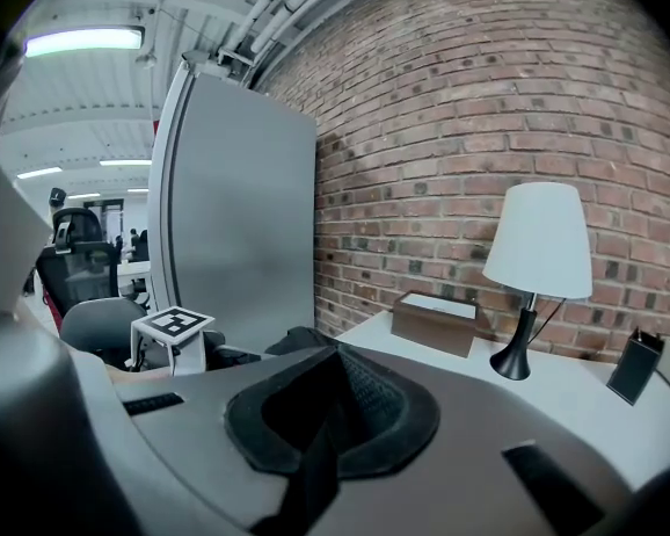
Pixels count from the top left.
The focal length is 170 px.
Distance from camera to the surface at <376, 195>: does it exceed 13 in? True or false?
true
Does the surface at <231, 130> fall at a range of less than 32 in from the camera? True or false?
true
Looking at this photo, what's the depth of the surface at <369, 129>, in inches? Number only.
21.0
Could you estimate how far the surface at <199, 223> is from the camera, in inches? Number only.
15.7
Find the distance between the surface at <438, 263> and the camera. (in inches) Number only.
18.0
distance the surface at <231, 130> and the surface at <365, 165>
(in inches) Number only.
18.2
distance camera the surface at <365, 165>
(in inches) Number only.
22.5
